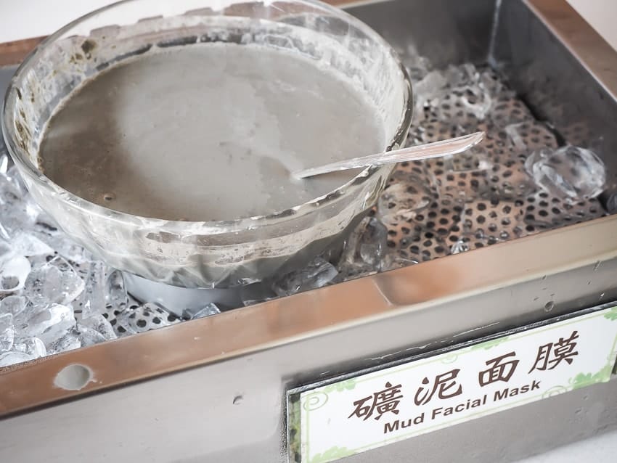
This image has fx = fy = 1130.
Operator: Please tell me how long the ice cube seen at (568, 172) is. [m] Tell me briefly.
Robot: Maybe 0.050 m.
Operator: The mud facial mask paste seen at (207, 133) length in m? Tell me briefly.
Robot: Somewhere around 0.186 m.
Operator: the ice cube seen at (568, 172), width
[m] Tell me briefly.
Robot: I'd say 0.032 m.
